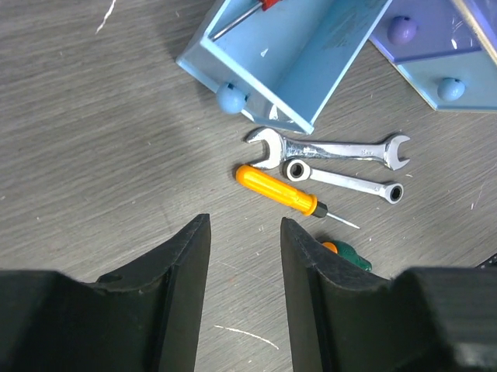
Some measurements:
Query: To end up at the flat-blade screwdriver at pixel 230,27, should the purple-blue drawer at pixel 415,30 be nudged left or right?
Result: left
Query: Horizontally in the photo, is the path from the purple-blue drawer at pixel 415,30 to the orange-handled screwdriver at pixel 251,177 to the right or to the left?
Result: left
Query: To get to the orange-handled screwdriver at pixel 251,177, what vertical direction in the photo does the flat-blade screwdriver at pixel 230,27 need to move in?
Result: down
